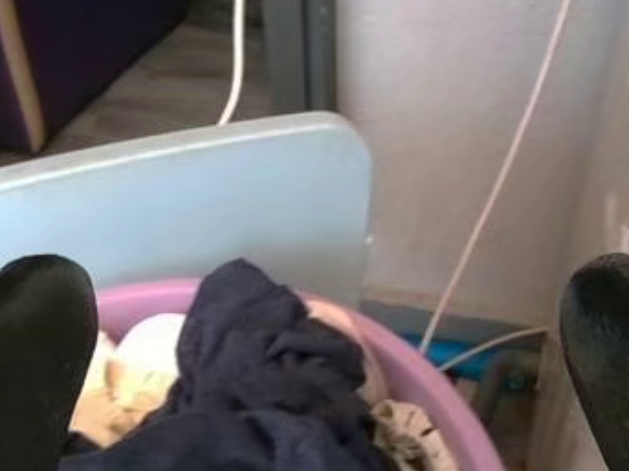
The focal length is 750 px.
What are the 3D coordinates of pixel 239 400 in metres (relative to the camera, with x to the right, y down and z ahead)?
(-0.036, 0.079, 0.351)

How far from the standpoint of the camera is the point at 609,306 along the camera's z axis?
0.093m

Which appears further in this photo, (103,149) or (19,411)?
(103,149)

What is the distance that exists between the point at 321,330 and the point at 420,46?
63.3 centimetres

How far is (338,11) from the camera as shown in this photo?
95.6cm

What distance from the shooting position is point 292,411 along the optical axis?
1.135 feet

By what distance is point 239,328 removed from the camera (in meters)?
0.417

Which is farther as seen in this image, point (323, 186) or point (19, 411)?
point (323, 186)

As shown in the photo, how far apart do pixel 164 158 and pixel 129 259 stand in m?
0.076

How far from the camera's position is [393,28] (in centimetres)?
95.4

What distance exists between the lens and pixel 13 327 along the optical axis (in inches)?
3.05

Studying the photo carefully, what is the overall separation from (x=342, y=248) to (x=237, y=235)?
3.22 inches

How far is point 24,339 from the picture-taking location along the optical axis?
0.079 m

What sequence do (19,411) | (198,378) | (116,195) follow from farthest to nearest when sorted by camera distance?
1. (116,195)
2. (198,378)
3. (19,411)

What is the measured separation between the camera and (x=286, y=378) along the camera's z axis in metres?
0.362

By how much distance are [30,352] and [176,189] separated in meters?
0.422

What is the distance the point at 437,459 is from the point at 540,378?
2.220 ft

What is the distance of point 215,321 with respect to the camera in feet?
1.409

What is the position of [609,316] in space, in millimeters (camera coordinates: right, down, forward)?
(36, 10, 93)

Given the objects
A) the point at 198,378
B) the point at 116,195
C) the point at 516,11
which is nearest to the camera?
the point at 198,378

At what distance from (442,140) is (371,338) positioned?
626 millimetres

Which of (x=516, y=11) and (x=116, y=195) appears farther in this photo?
(x=516, y=11)

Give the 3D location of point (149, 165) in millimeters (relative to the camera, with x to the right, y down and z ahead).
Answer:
(-107, -45, 482)
